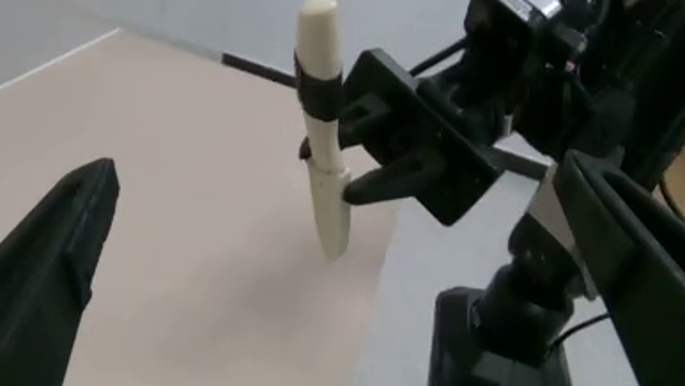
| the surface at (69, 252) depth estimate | 9.8cm. |
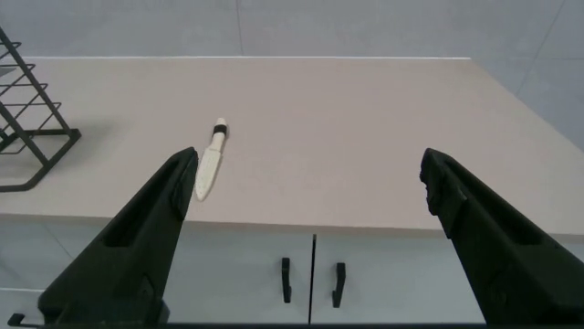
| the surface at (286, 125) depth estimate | 51.2cm. |
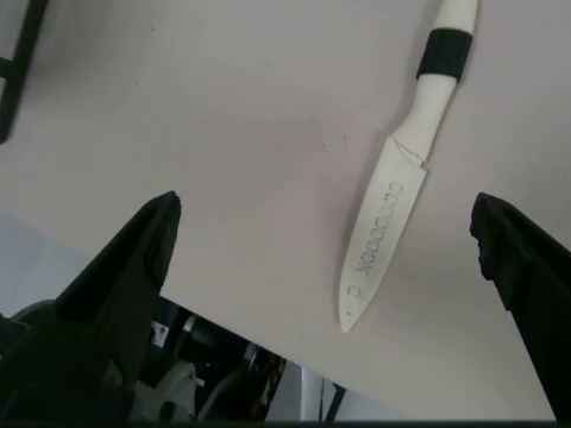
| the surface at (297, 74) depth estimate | 22.6cm. |
